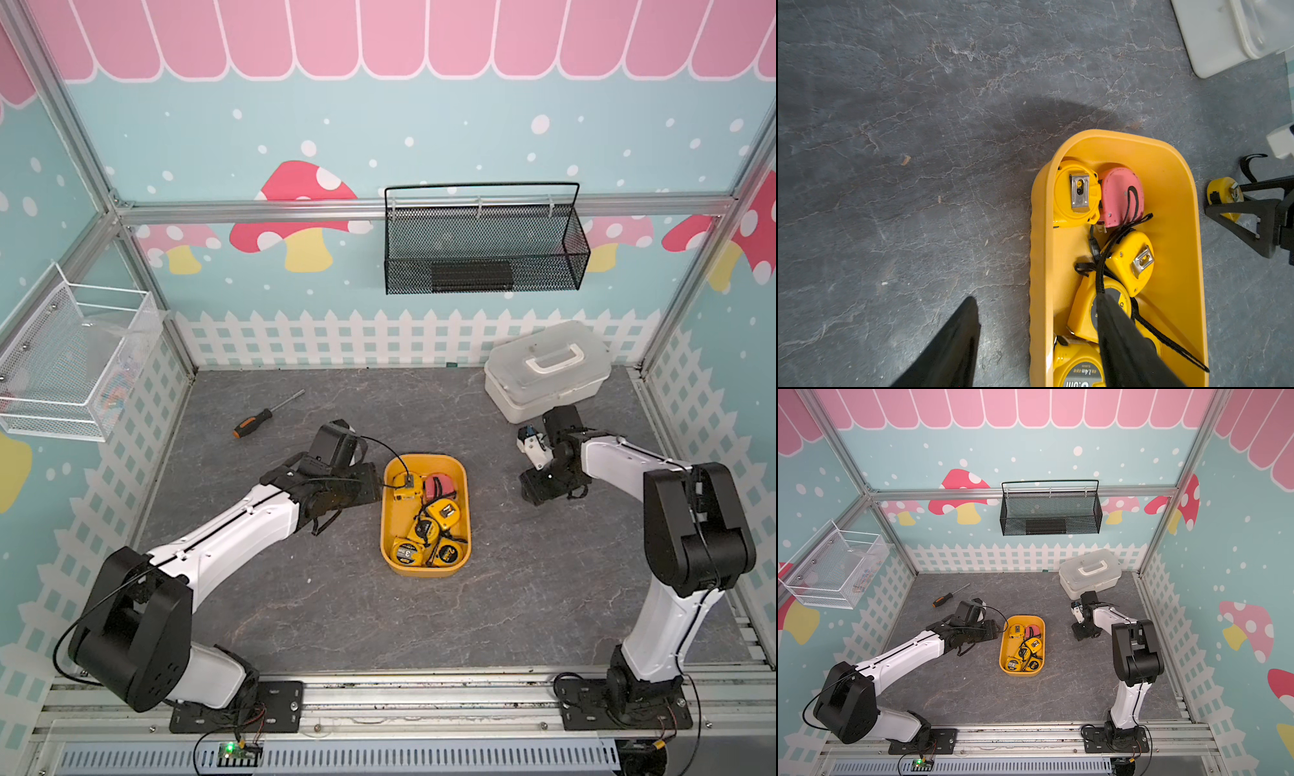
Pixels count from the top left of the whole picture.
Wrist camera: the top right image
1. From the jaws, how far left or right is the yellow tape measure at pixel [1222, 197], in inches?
10.4 inches to the right
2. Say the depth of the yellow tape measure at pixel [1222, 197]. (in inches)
12.0 inches
